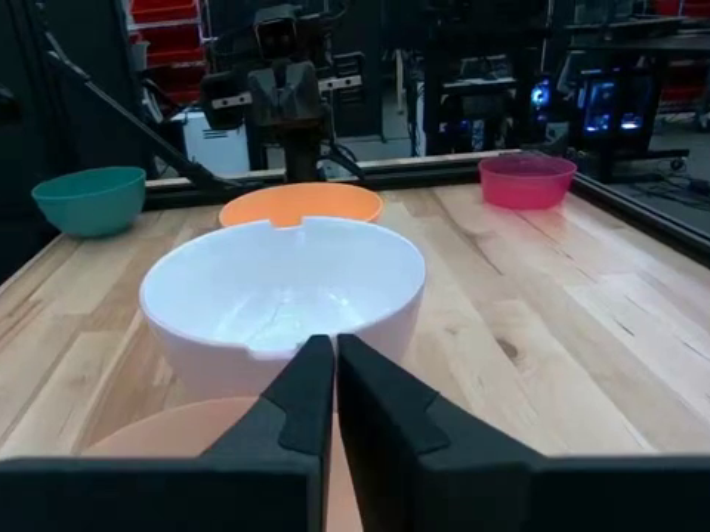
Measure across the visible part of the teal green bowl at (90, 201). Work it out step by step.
Actual size ≈ 12.8 cm
Edge pixels: (42, 209), (144, 197)
Size in pixels = √((144 - 42)² + (209 - 197)²) = 103 px
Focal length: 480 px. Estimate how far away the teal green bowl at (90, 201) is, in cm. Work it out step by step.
Distance = focal length · actual size / size in pixels = 480 · 12.8 / 103 = 59.7 cm
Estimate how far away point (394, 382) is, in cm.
7.9
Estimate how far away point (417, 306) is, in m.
0.28
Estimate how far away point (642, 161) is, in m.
3.46
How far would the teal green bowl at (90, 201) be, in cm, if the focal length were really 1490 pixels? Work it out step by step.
Distance = focal length · actual size / size in pixels = 1490 · 12.8 / 103 = 185.2 cm
